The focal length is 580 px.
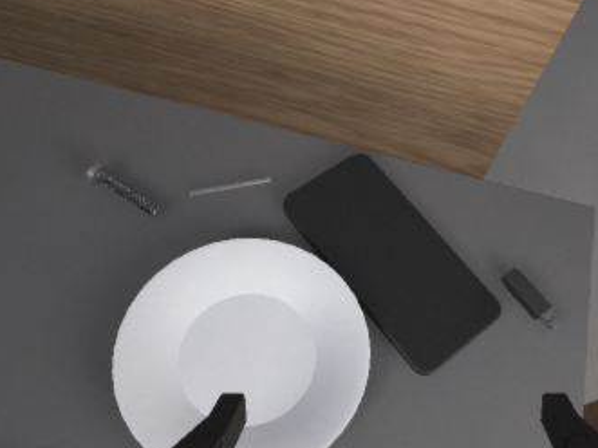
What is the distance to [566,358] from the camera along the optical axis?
372mm

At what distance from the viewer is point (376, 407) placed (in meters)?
0.36

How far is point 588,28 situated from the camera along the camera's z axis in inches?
59.04

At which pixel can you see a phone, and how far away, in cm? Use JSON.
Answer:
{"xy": [392, 262], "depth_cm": 39.6}

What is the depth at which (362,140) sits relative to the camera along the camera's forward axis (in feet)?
3.34

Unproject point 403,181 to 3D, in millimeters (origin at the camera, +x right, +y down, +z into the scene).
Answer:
(80, -31, 434)

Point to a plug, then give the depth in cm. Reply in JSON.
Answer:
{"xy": [530, 298], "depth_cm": 38.0}

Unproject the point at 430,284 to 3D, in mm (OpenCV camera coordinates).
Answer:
(91, 42, 389)

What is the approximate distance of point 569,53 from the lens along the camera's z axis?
1460 millimetres

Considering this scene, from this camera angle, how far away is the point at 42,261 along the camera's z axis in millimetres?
407

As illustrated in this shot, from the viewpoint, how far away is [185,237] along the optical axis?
0.41 metres

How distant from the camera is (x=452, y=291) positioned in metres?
0.39

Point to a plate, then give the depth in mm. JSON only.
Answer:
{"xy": [250, 345], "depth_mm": 376}
